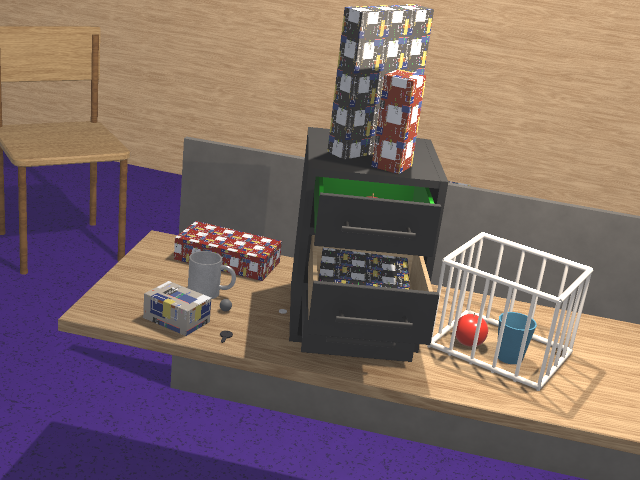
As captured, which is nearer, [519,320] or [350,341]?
[350,341]

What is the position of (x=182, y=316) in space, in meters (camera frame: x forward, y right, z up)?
(1.915, -0.287, -0.159)

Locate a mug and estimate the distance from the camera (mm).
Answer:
(207, 273), 2058 mm

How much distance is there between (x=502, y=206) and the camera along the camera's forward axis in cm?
244.0

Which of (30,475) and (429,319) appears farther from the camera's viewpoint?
(30,475)

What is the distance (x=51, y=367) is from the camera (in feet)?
9.577

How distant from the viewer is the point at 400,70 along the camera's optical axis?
1.822 meters

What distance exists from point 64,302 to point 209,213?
95.9 cm

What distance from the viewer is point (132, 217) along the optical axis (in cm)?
408.5

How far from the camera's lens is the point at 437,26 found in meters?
4.046

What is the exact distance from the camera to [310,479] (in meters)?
2.552

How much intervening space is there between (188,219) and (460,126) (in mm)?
1890

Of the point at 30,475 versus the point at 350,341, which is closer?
the point at 350,341

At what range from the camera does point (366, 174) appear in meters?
1.808

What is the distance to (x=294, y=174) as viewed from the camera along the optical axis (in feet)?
8.308

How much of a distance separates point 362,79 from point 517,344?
0.645 metres

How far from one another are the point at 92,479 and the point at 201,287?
736mm

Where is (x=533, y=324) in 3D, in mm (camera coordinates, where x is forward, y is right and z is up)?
(1968, 457, -181)
